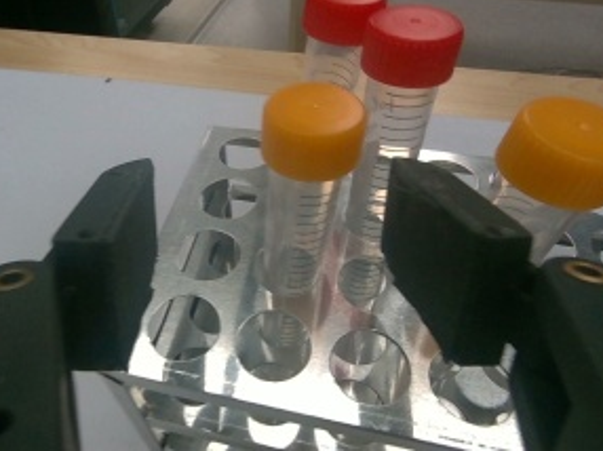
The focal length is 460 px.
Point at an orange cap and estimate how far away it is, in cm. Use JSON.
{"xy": [572, 150], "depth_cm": 7.8}
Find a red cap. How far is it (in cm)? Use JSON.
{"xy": [414, 32], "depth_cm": 9.7}
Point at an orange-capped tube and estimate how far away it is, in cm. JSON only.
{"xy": [315, 112], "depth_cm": 9.0}
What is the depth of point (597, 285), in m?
0.063
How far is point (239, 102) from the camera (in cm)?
31.7
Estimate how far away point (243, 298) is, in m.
0.124
